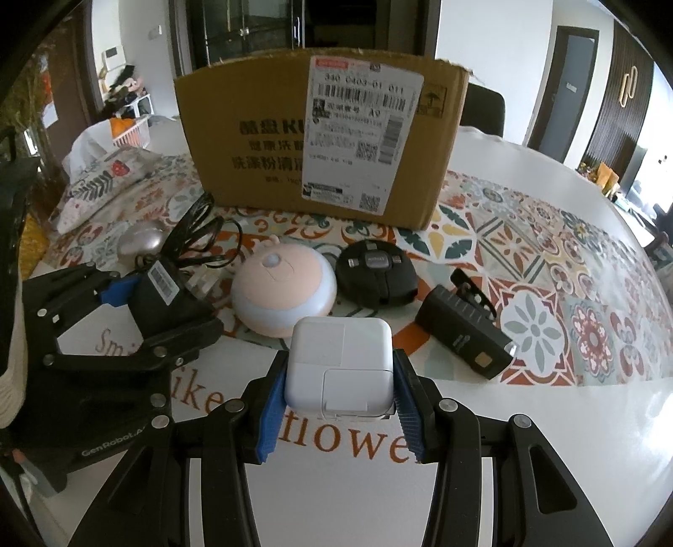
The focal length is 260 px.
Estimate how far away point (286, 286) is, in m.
0.153
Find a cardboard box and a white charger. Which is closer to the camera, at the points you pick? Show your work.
Cardboard box: pixel (244, 111), depth ≈ 15.7 cm
White charger: pixel (340, 365), depth ≈ 10.0 cm
Compare the depths: 10.0 < 15.7
Closer: white charger
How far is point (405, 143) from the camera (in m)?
0.161
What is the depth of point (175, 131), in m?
0.476
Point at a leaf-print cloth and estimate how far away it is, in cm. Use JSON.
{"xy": [555, 268], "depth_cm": 21.4}
